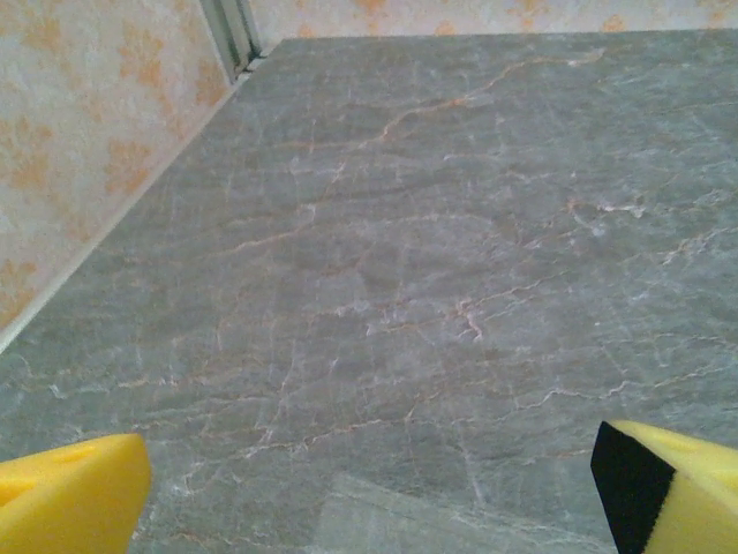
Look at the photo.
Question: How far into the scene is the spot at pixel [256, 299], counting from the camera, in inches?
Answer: 9.0 inches

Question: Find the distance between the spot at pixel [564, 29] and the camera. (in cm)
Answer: 38.4 centimeters

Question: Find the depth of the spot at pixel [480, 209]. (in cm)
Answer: 24.8 centimeters

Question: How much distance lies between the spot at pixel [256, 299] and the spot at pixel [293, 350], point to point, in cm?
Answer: 3.9 centimeters

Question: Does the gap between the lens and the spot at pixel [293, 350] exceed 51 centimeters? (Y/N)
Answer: N

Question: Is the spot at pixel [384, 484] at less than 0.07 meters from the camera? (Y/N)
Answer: N

